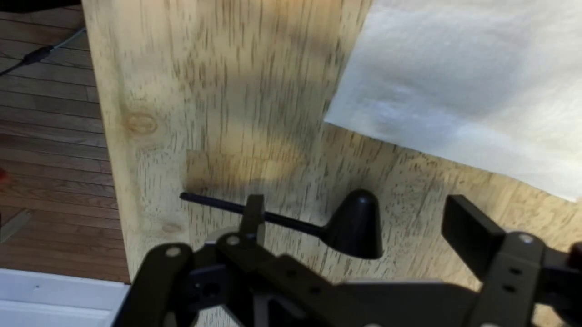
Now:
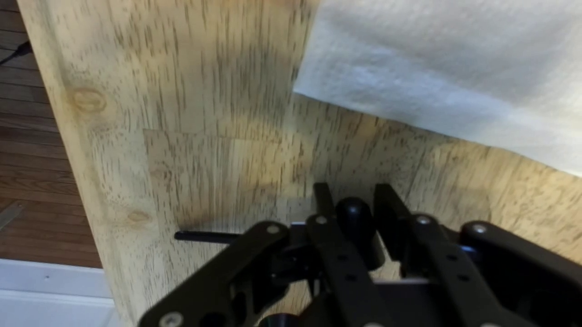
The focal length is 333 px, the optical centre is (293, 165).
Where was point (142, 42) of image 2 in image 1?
[196, 76]
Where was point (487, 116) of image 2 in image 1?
[491, 147]
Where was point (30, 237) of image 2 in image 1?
[21, 246]
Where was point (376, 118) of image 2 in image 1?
[394, 145]
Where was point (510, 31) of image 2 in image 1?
[512, 77]
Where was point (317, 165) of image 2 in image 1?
[339, 185]
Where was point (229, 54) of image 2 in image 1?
[271, 88]
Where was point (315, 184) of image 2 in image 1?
[336, 202]
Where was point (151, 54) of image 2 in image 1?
[202, 85]
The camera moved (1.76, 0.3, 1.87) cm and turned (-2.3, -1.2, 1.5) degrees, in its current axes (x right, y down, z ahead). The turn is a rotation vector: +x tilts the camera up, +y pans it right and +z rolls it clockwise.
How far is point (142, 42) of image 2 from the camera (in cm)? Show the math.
Match in image 1: (196, 76)
Lens distortion: small
Without the rotation = (196, 76) rotated by (2.3, 1.2, -1.5) degrees = (200, 65)
Disparity in x = 200 - 142 = 58 px
Pixels from centre = 200 - 293 = -93 px
Depth = (focal length * move right - pixels from centre * move ahead) / disparity = (333 * 1.76 - (-93) * 1.87) / 58 = (586.08 - (-173.91)) / 58 = 759.99 / 58 = 13.1 cm
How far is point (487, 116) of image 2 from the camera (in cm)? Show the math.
Match in image 1: (491, 147)
Lens distortion: small
Without the rotation = (491, 147) rotated by (2.3, 1.2, -1.5) degrees = (501, 128)
Disparity in x = 501 - 487 = 14 px
Pixels from centre = 501 - 293 = 208 px
Depth = (focal length * move right - pixels from centre * move ahead) / disparity = (333 * 1.76 - 208 * 1.87) / 14 = (586.08 - 388.96) / 14 = 197.12 / 14 = 14.1 cm
